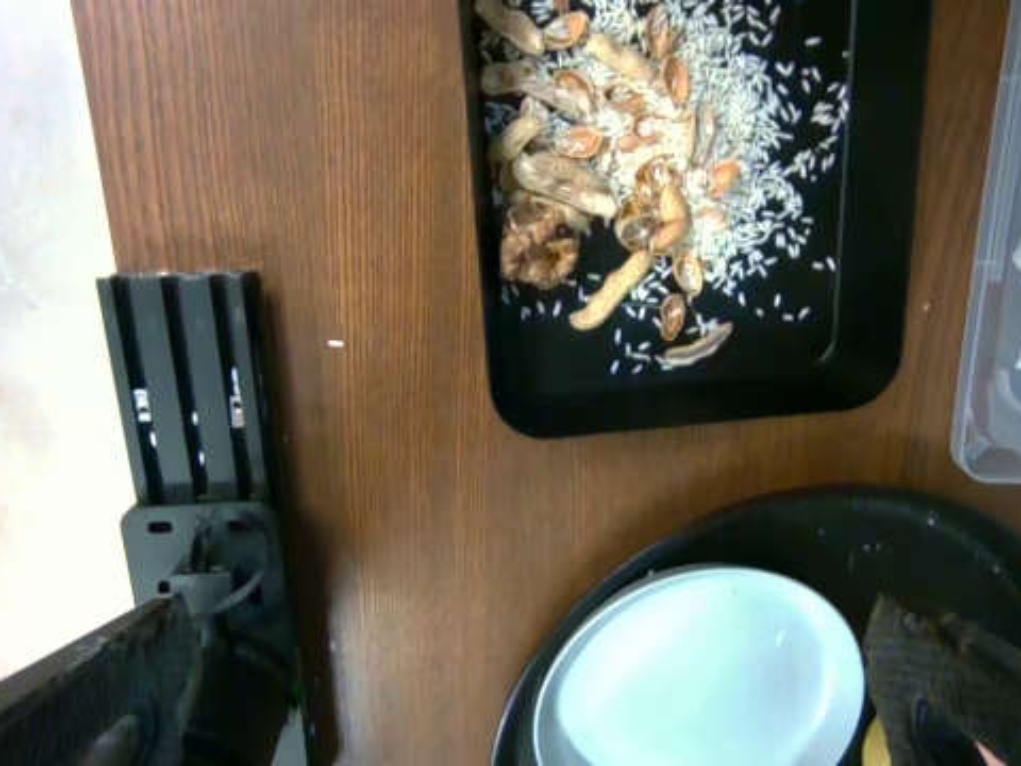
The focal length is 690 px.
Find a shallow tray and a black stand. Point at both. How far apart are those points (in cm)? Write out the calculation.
Shallow tray: at (517, 320), depth ≈ 32.4 cm
Black stand: at (196, 405), depth ≈ 30.4 cm
Offset in the image plane ≈ 14.7 cm
Depth offset = 32.4 - 30.4 = 2.0 cm
Total distance = √(offset in the image plane² + depth offset²) = √(14.7² + 2.0²) = 14.8 cm
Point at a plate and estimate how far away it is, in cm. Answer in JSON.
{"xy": [709, 671], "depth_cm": 39.0}
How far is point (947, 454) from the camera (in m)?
0.374
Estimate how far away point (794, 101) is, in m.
0.311
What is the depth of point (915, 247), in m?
0.339
